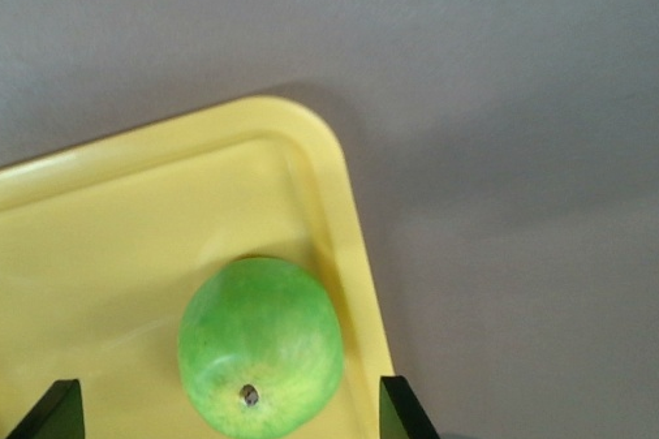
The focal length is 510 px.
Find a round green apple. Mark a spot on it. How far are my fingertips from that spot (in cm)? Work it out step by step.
Where the fingertips would meet: at (231, 387), depth ~ 16.4 cm
Round green apple: at (259, 348), depth ~ 21.0 cm
Ahead = object depth - fingertip depth = 21.0 - 16.4 = 4.6 cm
Right of the fingertips ~ 0.9 cm
Down from the fingertips ~ 0.1 cm
Straight-line distance = sqrt(ahead**2 + right**2 + down**2) = sqrt(4.6**2 + 0.9**2 + 0.1**2) = 4.7 cm
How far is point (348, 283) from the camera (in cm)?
24.3
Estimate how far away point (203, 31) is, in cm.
23.0
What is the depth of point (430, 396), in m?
0.303
